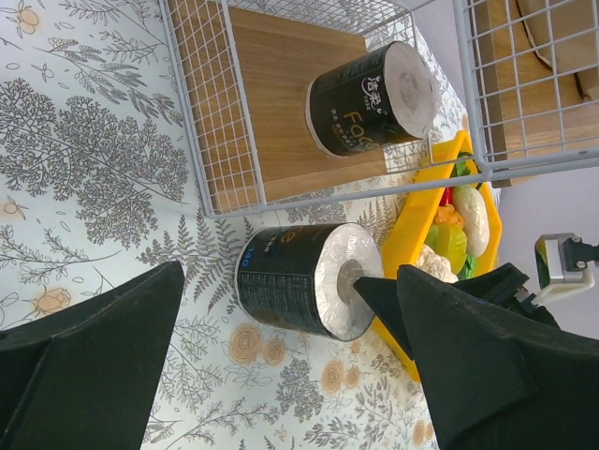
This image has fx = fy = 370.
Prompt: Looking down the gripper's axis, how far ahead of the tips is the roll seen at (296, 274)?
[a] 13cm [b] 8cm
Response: [b]

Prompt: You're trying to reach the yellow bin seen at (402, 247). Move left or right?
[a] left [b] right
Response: [b]

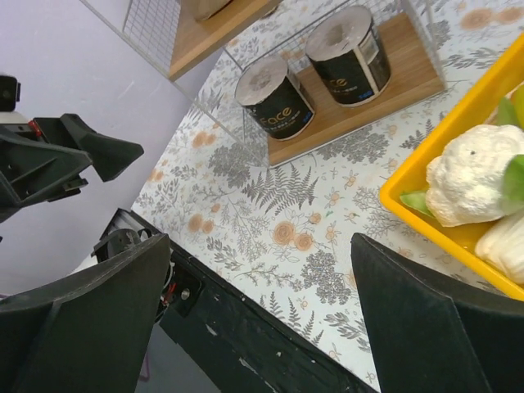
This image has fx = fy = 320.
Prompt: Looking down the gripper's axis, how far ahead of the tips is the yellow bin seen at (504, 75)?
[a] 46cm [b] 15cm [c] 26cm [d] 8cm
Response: [c]

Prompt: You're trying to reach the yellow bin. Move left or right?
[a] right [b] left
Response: [a]

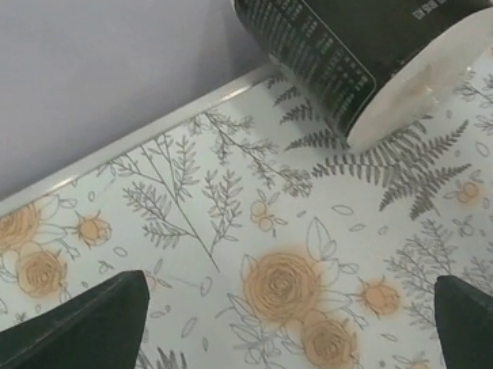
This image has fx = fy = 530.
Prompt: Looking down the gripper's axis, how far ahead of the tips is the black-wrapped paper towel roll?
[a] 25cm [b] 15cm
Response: [b]

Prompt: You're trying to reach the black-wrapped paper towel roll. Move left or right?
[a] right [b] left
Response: [a]

